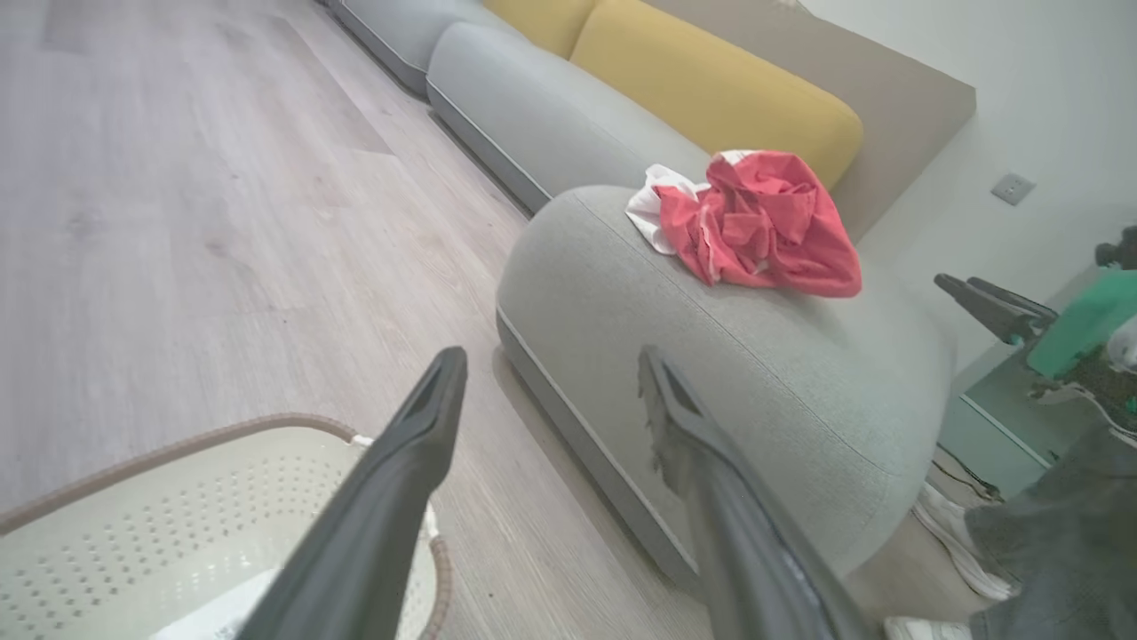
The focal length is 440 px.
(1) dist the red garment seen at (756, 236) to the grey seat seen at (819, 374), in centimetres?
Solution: About 17.4 cm.
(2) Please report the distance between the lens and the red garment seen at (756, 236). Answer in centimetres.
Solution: I'd estimate 52.3 cm.
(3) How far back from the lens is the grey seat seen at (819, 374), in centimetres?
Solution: Roughly 45.4 cm.
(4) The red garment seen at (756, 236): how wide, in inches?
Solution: I'd estimate 8.0 in.
